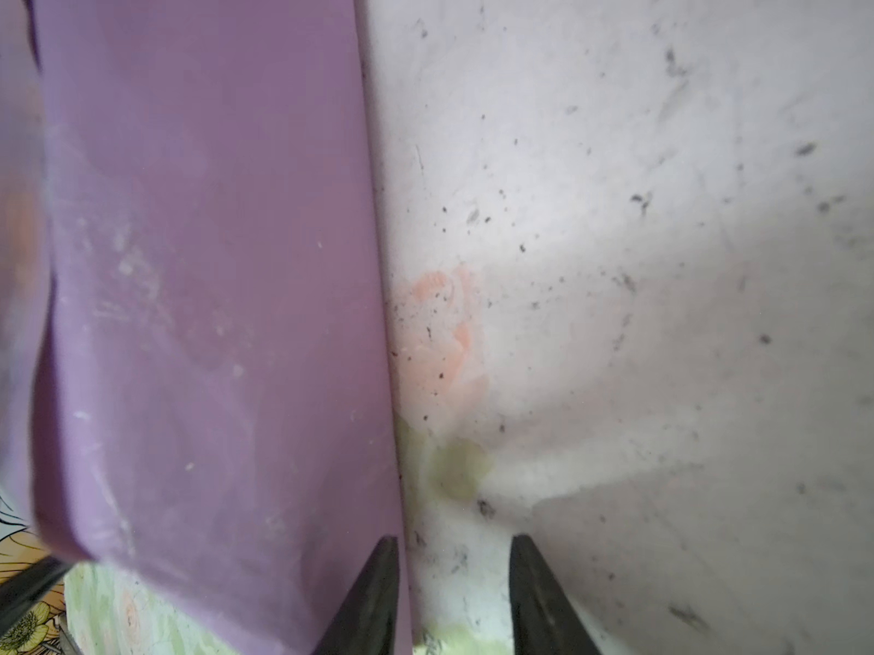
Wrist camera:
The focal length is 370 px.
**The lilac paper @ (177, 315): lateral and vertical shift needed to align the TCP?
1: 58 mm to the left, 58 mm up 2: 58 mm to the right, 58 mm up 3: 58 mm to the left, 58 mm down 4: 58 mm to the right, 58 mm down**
1: 58 mm to the left, 58 mm up

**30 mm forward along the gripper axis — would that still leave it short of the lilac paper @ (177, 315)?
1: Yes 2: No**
2: No

